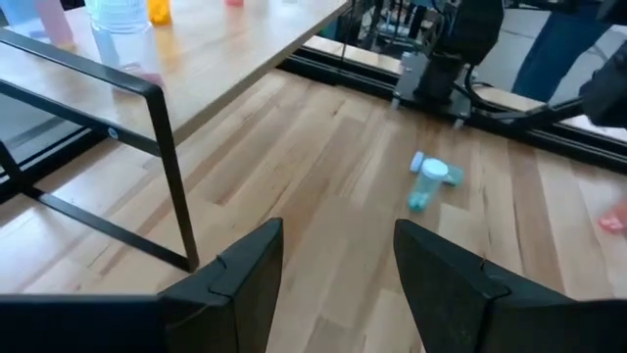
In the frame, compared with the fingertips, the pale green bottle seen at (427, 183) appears higher.
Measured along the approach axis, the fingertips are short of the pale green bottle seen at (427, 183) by 0.225 meters.
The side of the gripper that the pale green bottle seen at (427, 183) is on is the right.
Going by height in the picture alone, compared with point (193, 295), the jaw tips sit higher.
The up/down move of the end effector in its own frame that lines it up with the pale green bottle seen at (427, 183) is 0.066 meters down.
